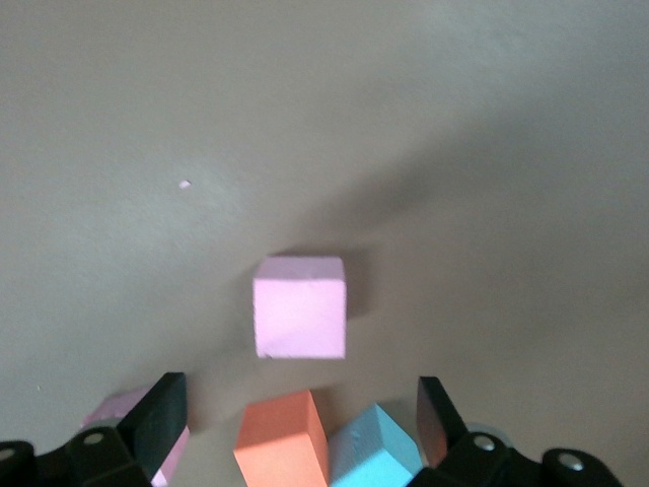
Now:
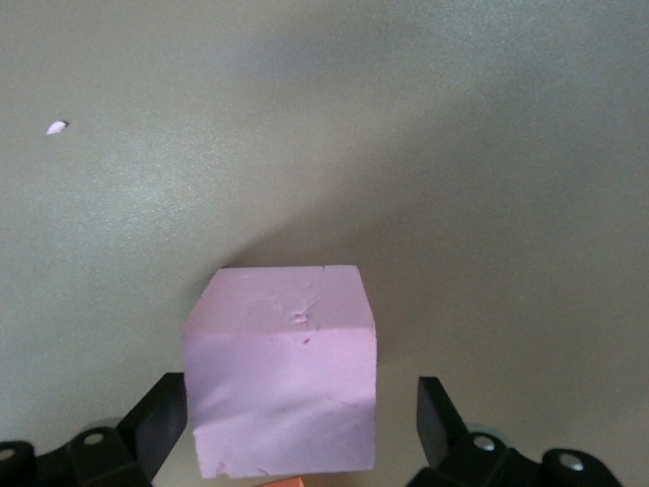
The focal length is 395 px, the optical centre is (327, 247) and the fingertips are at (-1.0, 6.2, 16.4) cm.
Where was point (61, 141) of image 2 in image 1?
[185, 191]
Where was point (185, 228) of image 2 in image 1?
[247, 236]
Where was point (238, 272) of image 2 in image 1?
[276, 258]
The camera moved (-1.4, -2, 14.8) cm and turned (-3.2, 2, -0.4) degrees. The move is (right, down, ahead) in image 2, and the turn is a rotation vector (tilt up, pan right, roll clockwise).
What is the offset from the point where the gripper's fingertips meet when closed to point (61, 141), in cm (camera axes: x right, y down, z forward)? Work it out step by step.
Same point in image 1: (185, 191)
Lens distortion: small
Corrected for the turn = (185, 191) rotated by (3.2, -2, 0.4) degrees = (168, 166)
Shift in x = 168 − 61 = 107 px
Pixels from centre = 168 − 327 = -159 px
Depth = (focal length × move right − pixels from centre × move ahead) / shift = (395 × (-1.4) − (-159) × 14.8) / 107 = (-553 − (-2353.2)) / 107 = 1800.2 / 107 = 16.8 cm
Right of the camera ≈ -11.5 cm
Down from the camera ≈ -4.6 cm
From the fingertips = (right, down, depth) − fingertips = (-11.5, -4.6, 16.8) − (-1.0, 6.2, 16.4) = (-10.5, -10.8, 0.4) cm
If I closed now, would that point be between the fingertips? no
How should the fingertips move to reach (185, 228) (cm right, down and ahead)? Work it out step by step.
Same point in image 1: (247, 236)
Lens distortion: small
Corrected for the turn = (247, 236) rotated by (3.2, -2, 0.4) degrees = (232, 213)
Shift in x = 232 − 185 = 47 px
Pixels from centre = 232 − 327 = -95 px
Depth = (focal length × move right − pixels from centre × move ahead) / shift = (395 × (-1.4) − (-95) × 14.8) / 47 = (-553 − (-1406)) / 47 = 853 / 47 = 18.1 cm
Right of the camera = (x − centre x) × depth / focal length = (185 − 327) × 18.1 / 395 = -6.5 cm
Down from the camera = (y − centre y) × depth / focal length = (228 − 247) × 18.1 / 395 = -0.9 cm
From the fingertips = (right, down, depth) − fingertips = (-6.5, -0.9, 18.1) − (-1.0, 6.2, 16.4) = (-5.5, -7.1, 1.7) cm
If I closed now, would that point be between the fingertips? no
